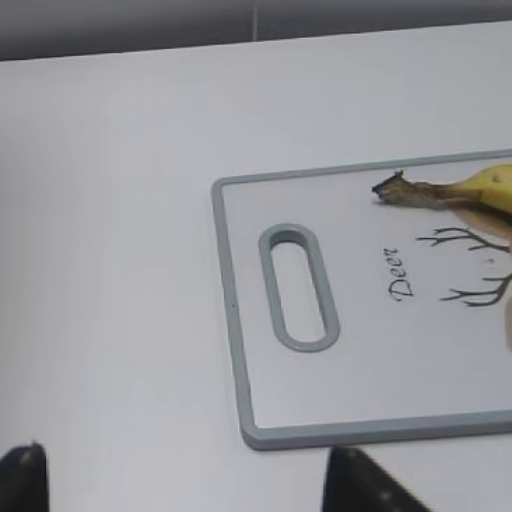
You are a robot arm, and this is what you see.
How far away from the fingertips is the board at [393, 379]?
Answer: The board at [393, 379] is 300 mm away.
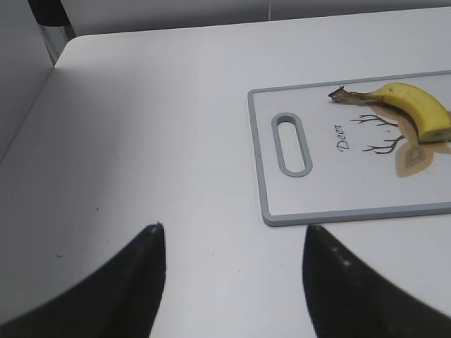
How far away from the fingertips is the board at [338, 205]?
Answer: The board at [338, 205] is 289 mm away.
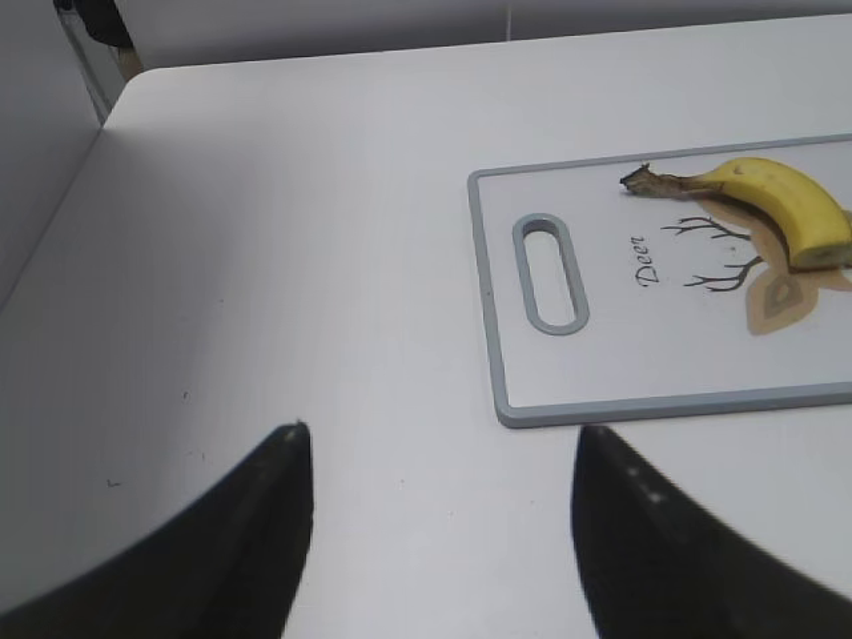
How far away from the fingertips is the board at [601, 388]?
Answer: The board at [601, 388] is 283 mm away.
